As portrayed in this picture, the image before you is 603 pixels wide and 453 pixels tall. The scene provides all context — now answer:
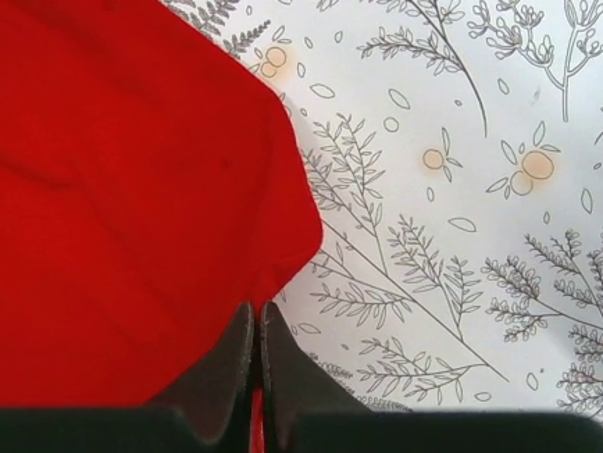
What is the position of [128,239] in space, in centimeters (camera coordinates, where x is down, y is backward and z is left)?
(0.5, -22.2, 7.2)

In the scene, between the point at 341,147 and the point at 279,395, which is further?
the point at 341,147

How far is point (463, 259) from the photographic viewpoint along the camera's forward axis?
0.227 m

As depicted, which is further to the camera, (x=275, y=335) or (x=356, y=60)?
(x=356, y=60)

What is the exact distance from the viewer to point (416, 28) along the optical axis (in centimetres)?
23.4

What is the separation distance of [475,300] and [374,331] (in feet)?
0.141

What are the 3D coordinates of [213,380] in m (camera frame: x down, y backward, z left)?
(0.026, -0.090, 0.015)

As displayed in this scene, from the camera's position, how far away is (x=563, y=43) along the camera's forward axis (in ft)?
0.768

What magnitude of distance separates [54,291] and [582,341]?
0.218 m

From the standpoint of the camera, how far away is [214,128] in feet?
0.736

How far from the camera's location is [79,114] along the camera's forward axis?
225 mm

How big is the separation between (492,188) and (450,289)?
0.147 ft

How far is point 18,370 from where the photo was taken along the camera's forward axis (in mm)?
219

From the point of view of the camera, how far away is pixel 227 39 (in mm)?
233

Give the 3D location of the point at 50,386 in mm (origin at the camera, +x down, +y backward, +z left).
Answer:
(67, -219, 105)

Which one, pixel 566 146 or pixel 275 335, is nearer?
pixel 275 335

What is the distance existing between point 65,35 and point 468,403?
22.7 centimetres

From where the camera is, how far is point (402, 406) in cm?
22.3

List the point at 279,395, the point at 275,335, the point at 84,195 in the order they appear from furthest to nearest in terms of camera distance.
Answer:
1. the point at 84,195
2. the point at 275,335
3. the point at 279,395

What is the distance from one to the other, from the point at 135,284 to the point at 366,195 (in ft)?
0.336

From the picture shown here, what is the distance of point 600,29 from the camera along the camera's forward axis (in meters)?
0.235

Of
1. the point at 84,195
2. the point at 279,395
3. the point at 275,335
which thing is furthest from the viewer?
the point at 84,195

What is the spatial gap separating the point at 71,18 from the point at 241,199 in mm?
106
